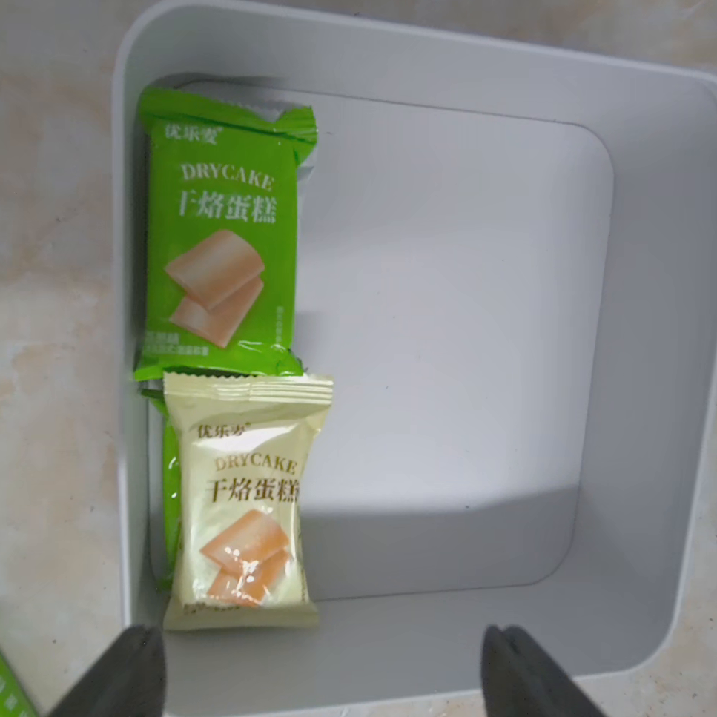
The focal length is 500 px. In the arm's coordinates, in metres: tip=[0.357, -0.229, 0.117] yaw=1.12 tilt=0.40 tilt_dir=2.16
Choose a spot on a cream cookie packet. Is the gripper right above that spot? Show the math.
Cream cookie packet: pixel (245, 505)
Going straight down, the gripper lands at: (259, 490)
Offset right in the picture ~ -0.005 m
Offset up in the picture ~ -0.004 m
Picture right, in the arm's axes = (cos(yaw), sin(yaw)) = (cos(1.12), sin(1.12)) = (0.436, 0.900)
Picture up, in the arm's axes = (-sin(yaw), cos(yaw)) = (-0.900, 0.436)
Move = offset right * picture right + offset up * picture up = -0.005 * (0.436, 0.900) + (-0.004) * (-0.900, 0.436) = (0.001, -0.006) m
New position = tip + move = (0.357, -0.229) + (0.001, -0.006) = (0.358, -0.235) m
Length of the move = sqrt(0.001**2 + (-0.006)**2) = 0.006 m
Lined up (within 0.02 m)? 0.006 < 0.02, so yes
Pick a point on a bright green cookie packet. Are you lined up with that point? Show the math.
Bright green cookie packet: pixel (219, 234)
Going straight down, the gripper lands at: (259, 490)
Offset right in the picture ~ -0.011 m
Offset up in the picture ~ 0.076 m
Picture right, in the arm's axes = (cos(yaw), sin(yaw)) = (cos(1.12), sin(1.12)) = (0.436, 0.900)
Picture up, in the arm's axes = (-sin(yaw), cos(yaw)) = (-0.900, 0.436)
Move = offset right * picture right + offset up * picture up = -0.011 * (0.436, 0.900) + 0.076 * (-0.900, 0.436) = (-0.073, 0.023) m
New position = tip + move = (0.357, -0.229) + (-0.073, 0.023) = (0.284, -0.206) m
Length of the move = sqrt((-0.073)**2 + 0.023**2) = 0.077 m
Lined up (within 0.02 m)? 0.077 >= 0.02, so no
